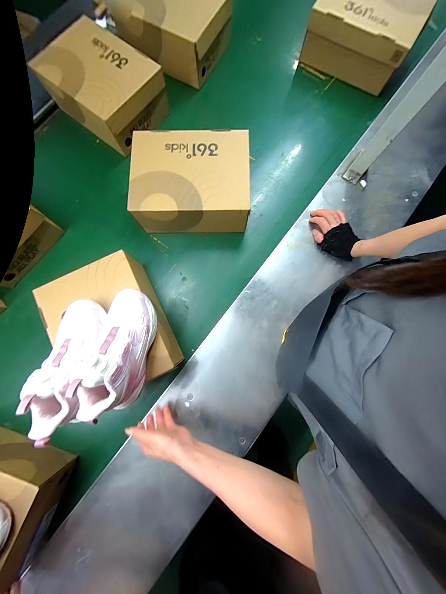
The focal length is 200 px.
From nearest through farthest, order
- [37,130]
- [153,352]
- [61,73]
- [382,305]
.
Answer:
1. [382,305]
2. [153,352]
3. [61,73]
4. [37,130]

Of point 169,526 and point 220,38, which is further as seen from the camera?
point 220,38

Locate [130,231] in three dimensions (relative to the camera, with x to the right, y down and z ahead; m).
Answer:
(-0.258, -0.185, 0.561)

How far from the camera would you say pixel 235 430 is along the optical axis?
0.468 meters

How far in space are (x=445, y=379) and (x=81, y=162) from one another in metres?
0.893

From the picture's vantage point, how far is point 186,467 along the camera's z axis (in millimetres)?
326

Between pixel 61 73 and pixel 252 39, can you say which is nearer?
pixel 61 73

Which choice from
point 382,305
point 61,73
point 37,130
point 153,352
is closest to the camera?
point 382,305

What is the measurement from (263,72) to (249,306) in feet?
2.615

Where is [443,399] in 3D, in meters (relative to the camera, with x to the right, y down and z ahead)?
(0.138, 0.064, 0.125)

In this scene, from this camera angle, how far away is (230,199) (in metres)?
0.459

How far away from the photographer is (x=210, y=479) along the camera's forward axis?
31.2 cm

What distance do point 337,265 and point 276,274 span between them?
0.531ft

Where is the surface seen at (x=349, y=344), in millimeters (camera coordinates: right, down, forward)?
(138, 52, 218)

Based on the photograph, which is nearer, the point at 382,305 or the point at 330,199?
the point at 382,305

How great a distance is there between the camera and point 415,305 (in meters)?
0.173

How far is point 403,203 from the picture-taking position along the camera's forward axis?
556mm

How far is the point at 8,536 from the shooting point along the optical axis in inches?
13.79

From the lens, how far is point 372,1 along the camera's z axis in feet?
1.773

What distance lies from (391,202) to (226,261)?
491mm

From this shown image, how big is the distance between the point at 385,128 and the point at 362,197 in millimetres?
153

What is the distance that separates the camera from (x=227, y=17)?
23.51 inches

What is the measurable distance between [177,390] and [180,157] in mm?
563
